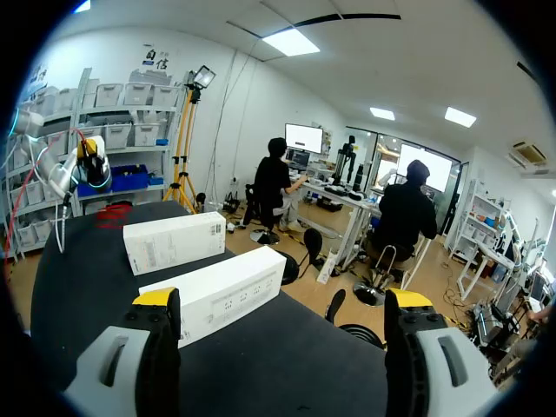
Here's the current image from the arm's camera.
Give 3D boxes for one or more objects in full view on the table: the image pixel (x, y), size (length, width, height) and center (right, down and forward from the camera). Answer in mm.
- white cardboard box: [213, 297]; [274, 96, 111]; [-109, 163, 288] mm

